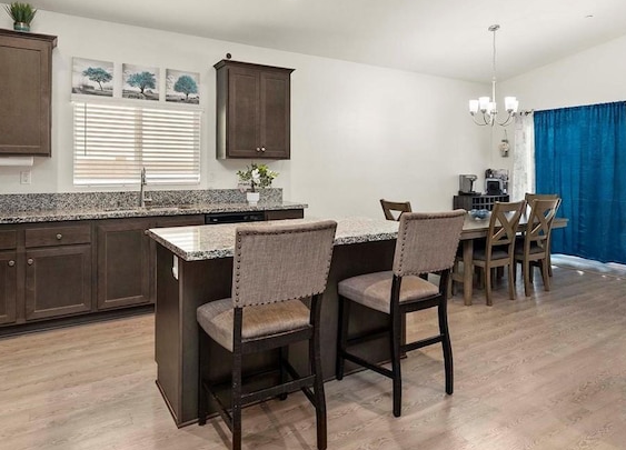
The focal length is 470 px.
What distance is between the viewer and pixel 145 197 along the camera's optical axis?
177 inches

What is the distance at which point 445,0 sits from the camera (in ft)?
14.7

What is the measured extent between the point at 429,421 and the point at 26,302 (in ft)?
9.96

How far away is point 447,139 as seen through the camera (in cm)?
695

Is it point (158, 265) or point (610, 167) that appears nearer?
point (158, 265)

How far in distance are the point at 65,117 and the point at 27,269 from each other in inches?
57.1

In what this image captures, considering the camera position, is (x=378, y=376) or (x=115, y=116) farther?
(x=115, y=116)

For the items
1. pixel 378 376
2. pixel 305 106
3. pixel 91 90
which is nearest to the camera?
pixel 378 376

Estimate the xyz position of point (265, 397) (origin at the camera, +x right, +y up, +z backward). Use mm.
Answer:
(-199, -719, -1929)

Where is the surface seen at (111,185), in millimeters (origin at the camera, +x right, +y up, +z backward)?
(-1900, 377, -4389)

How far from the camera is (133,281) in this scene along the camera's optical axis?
3.93 meters

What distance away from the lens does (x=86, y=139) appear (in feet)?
14.0

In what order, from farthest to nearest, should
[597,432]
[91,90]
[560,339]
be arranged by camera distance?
[91,90], [560,339], [597,432]

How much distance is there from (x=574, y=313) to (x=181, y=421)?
3.57 metres

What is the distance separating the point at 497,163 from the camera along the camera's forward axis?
7461mm

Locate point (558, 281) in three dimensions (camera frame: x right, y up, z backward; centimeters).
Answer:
(287, -66, -544)

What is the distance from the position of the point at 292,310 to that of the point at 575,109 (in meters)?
5.96

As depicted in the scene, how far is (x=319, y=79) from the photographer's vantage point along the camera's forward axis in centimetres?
564

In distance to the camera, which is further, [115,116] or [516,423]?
[115,116]

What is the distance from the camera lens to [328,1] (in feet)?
14.1

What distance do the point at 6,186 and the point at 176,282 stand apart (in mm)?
2543

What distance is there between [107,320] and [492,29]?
501 cm

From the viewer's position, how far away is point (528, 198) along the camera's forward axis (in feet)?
18.8
